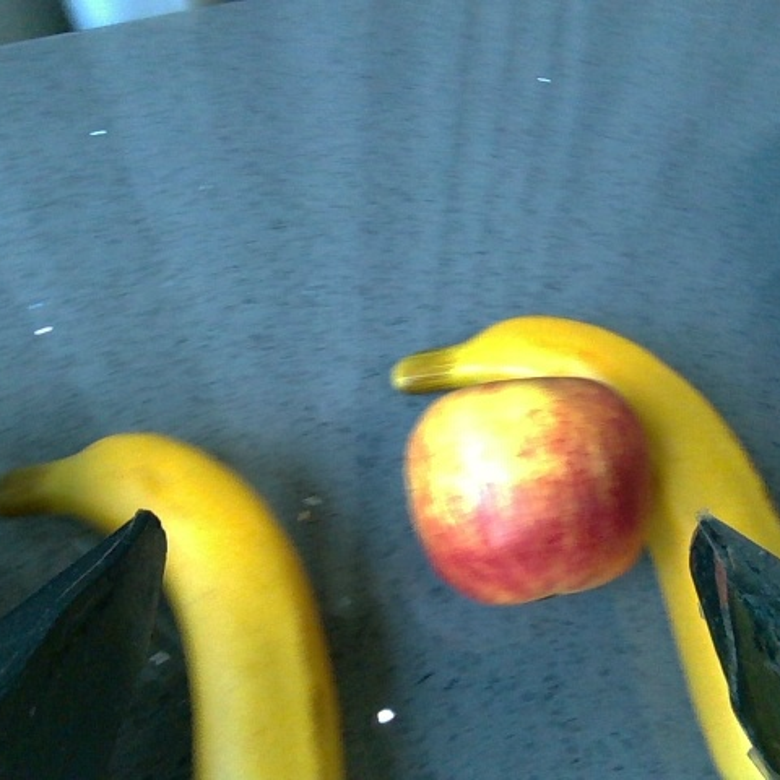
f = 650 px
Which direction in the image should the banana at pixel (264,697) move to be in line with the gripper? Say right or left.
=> Right.
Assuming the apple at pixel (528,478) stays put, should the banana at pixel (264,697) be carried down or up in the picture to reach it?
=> Up.
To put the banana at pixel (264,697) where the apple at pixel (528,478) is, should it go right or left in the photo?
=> Right.
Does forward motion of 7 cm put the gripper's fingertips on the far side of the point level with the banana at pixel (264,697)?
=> Yes.
